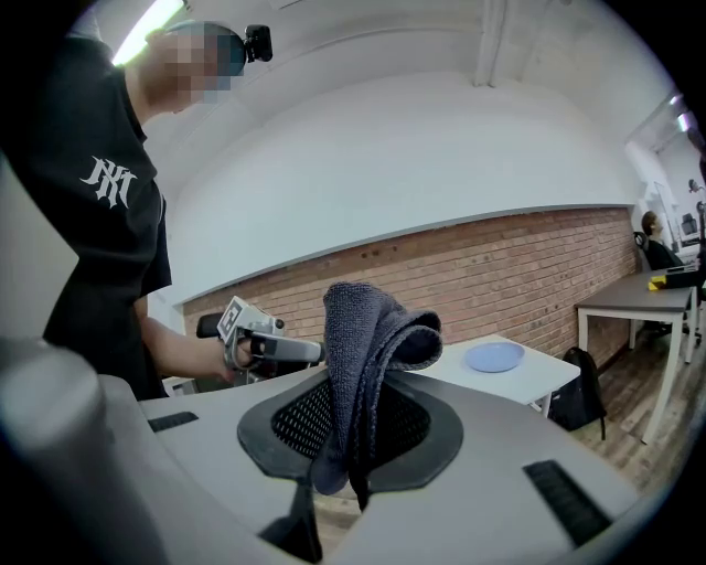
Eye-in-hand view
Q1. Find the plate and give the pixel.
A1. (493, 354)

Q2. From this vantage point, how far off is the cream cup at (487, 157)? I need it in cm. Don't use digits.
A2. can't see any cream cup

